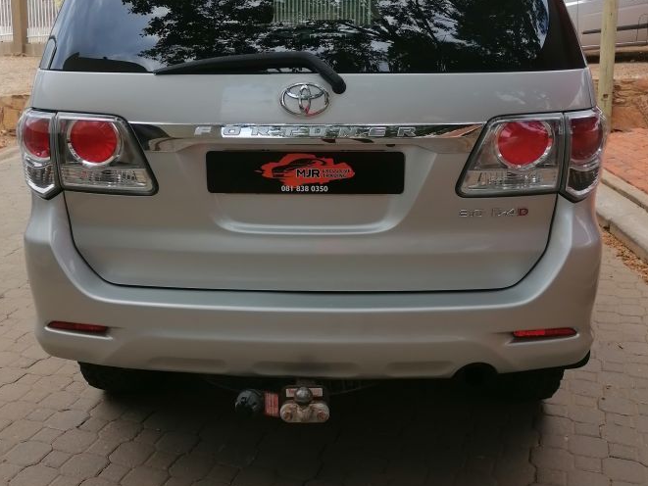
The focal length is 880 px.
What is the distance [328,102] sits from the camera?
8.53ft

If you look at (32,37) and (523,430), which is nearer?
(523,430)

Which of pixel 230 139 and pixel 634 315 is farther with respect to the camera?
pixel 634 315

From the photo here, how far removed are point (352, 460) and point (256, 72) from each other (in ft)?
5.17

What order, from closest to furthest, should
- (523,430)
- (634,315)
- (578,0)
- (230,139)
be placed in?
1. (230,139)
2. (523,430)
3. (634,315)
4. (578,0)

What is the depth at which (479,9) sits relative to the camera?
9.17ft

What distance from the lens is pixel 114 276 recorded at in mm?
2790

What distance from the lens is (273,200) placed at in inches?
106

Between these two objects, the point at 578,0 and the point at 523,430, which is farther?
the point at 578,0

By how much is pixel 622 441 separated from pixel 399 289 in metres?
1.42

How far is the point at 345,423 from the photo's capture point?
3689 mm

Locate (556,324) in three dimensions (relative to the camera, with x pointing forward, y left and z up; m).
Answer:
(2.78, -0.73, -0.26)

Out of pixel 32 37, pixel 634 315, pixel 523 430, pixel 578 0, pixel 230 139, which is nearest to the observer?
pixel 230 139

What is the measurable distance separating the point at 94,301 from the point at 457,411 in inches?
69.4

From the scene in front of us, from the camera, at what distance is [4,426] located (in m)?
3.68

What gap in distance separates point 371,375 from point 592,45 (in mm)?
12189

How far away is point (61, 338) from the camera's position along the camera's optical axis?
2845 millimetres

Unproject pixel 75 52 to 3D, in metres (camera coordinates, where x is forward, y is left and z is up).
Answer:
(2.78, 0.79, 0.61)

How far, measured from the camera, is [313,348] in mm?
2677

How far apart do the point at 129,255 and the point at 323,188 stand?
0.65m

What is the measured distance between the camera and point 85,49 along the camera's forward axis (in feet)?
9.10

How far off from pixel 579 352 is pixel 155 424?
70.1 inches

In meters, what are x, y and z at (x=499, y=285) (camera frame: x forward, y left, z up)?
(2.75, -0.55, -0.13)
